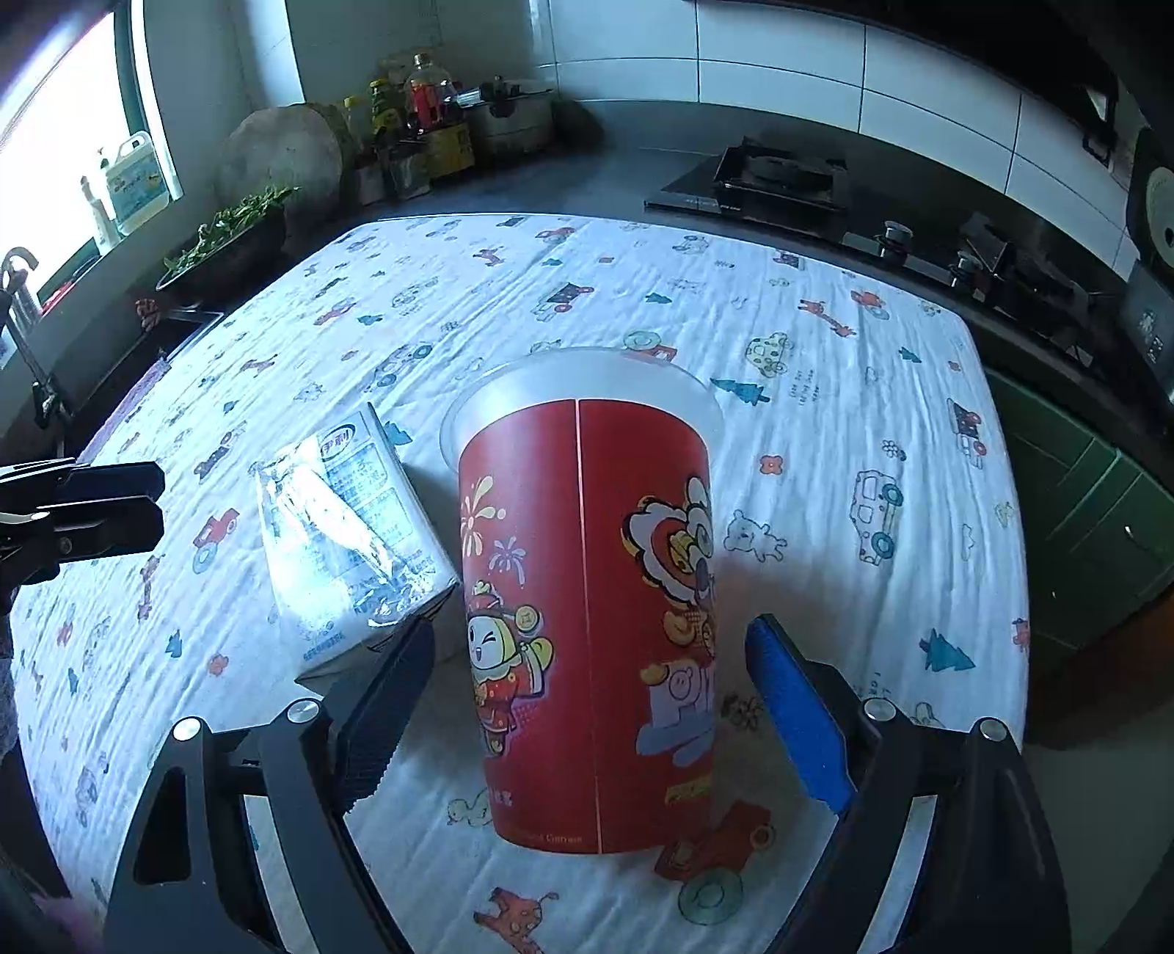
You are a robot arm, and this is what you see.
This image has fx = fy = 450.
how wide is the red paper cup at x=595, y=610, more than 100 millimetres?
no
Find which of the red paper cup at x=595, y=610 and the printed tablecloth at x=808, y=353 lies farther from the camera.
the printed tablecloth
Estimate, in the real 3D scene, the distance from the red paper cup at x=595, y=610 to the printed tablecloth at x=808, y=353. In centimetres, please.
The distance is about 23.4 centimetres.
